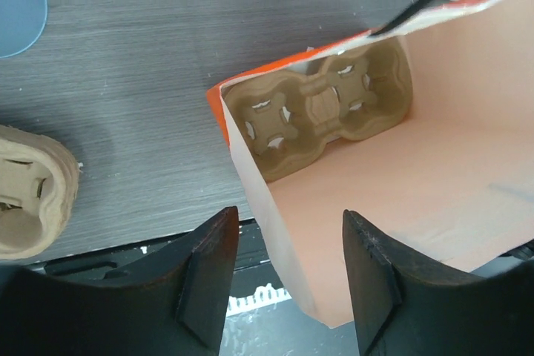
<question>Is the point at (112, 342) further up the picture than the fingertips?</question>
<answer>No.</answer>
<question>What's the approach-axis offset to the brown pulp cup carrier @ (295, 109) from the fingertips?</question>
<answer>Estimated 20.3 centimeters.</answer>
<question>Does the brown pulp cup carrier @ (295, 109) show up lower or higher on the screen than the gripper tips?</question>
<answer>In the photo, the brown pulp cup carrier @ (295, 109) appears higher than the gripper tips.</answer>
